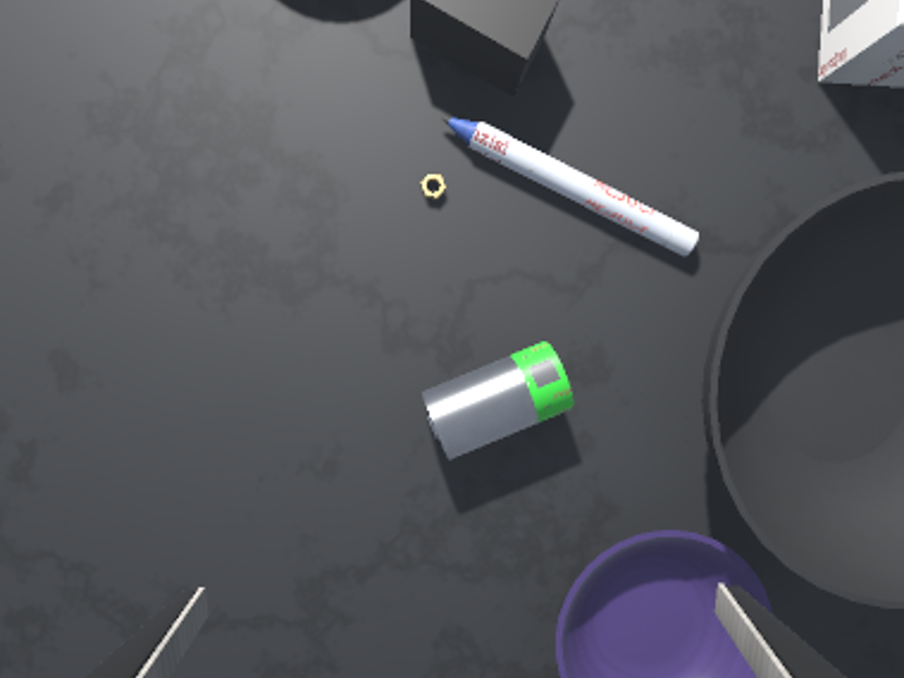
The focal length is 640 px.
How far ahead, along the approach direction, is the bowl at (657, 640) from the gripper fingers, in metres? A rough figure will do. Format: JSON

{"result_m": 0.18}

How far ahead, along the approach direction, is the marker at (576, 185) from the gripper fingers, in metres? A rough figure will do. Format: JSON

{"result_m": 0.22}

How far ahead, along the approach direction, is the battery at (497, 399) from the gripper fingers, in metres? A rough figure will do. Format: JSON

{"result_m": 0.17}

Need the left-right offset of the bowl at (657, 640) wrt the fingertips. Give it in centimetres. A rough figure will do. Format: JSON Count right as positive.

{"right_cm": 10}

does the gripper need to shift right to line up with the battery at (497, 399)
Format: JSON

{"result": true}

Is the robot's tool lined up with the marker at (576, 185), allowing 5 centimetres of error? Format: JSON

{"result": false}

